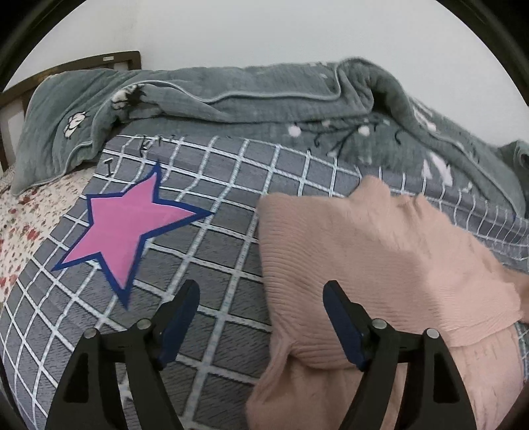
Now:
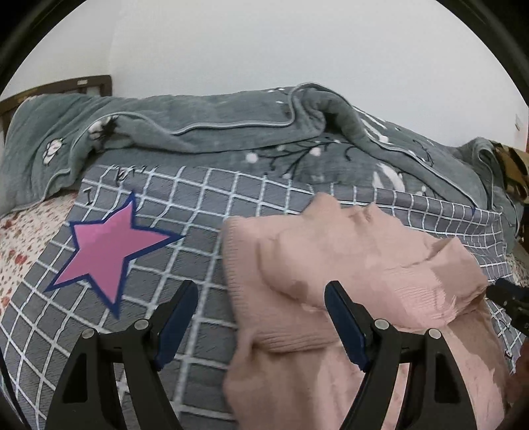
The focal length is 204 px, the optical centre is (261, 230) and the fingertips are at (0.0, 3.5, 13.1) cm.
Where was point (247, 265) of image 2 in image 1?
[286, 254]
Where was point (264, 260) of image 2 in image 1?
[305, 248]
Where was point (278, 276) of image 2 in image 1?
[320, 271]
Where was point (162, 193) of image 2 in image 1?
[191, 164]
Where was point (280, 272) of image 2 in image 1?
[322, 265]
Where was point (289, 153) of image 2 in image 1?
[335, 130]
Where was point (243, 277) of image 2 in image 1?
[280, 268]
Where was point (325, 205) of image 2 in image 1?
[373, 191]
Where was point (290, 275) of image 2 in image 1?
[333, 270]
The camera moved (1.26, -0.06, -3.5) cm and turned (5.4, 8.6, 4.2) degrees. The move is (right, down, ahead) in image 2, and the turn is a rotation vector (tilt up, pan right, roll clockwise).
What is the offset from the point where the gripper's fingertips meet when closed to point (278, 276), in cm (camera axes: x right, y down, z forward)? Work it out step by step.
In image 1: (320, 271)
Lens distortion: too large to triangulate
Estimated depth ≈ 16.7 cm
Right of the camera = (x - centre x) × depth / focal length = (278 - 261) × 16.7 / 204 = 1.4 cm
Down from the camera = (y - centre y) × depth / focal length = (276 - 230) × 16.7 / 204 = 3.8 cm
Offset = (right, down, depth) - fingertips = (1.4, 3.8, 16.7) - (0.0, 3.5, 13.1) = (1.4, 0.3, 3.6) cm
Between the fingers? no
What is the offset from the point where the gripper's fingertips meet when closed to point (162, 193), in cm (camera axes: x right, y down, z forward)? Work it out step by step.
In image 1: (191, 164)
Lens distortion: too large to triangulate
Estimated depth ≈ 26.7 cm
Right of the camera ≈ -14.3 cm
Down from the camera ≈ -5.4 cm
Offset = (right, down, depth) - fingertips = (-14.3, -5.4, 26.7) - (0.0, 3.5, 13.1) = (-14.3, -8.9, 13.6) cm
Between the fingers? no
